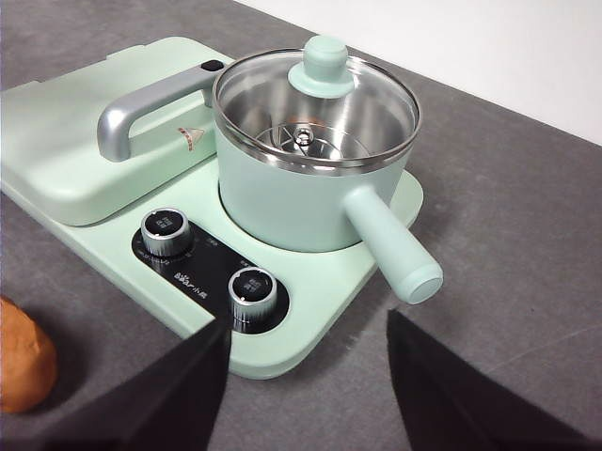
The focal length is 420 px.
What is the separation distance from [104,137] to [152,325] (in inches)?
5.90

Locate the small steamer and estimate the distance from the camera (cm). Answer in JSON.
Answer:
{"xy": [303, 188], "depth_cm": 28.7}

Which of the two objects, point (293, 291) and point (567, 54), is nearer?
point (293, 291)

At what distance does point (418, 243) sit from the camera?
0.266 meters

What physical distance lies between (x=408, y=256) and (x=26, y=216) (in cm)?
35.6

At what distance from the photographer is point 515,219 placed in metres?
0.474

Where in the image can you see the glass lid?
(319, 105)

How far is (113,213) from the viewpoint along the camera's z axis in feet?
1.102

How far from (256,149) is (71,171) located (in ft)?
0.490

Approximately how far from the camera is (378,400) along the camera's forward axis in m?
0.316

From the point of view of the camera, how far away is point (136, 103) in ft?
1.065

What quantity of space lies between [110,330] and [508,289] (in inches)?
13.80

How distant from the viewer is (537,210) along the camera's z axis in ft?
1.604

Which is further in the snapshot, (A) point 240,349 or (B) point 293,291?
(B) point 293,291

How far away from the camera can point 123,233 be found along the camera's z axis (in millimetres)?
327

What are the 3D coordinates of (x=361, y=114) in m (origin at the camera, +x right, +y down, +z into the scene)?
(0.045, -0.094, 0.361)

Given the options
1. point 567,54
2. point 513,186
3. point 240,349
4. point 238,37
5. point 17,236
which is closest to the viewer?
point 240,349

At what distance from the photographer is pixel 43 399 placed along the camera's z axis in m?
0.291

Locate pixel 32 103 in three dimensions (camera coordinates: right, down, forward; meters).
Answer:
(-0.243, -0.106, 0.375)
